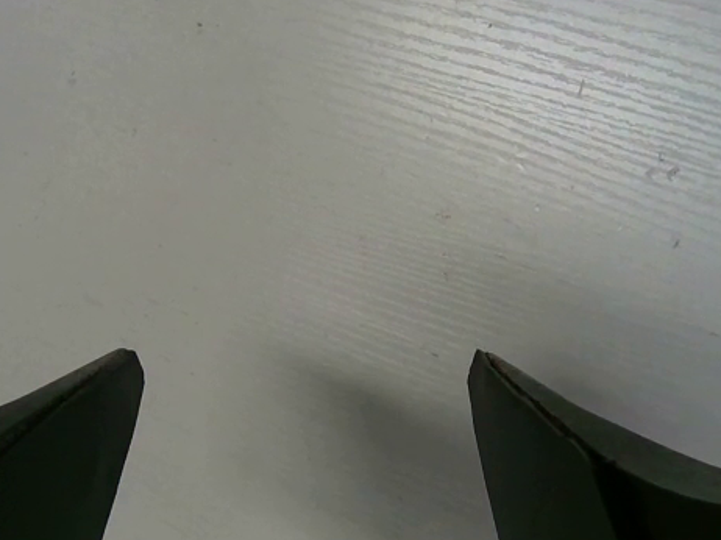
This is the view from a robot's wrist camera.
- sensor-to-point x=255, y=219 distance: 9.9 inches
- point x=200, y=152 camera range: 10.1 inches
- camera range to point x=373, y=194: 9.2 inches
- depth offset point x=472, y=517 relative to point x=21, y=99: -1.9 inches
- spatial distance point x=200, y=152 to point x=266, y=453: 5.2 inches
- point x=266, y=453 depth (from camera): 10.3 inches
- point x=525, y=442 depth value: 4.3 inches
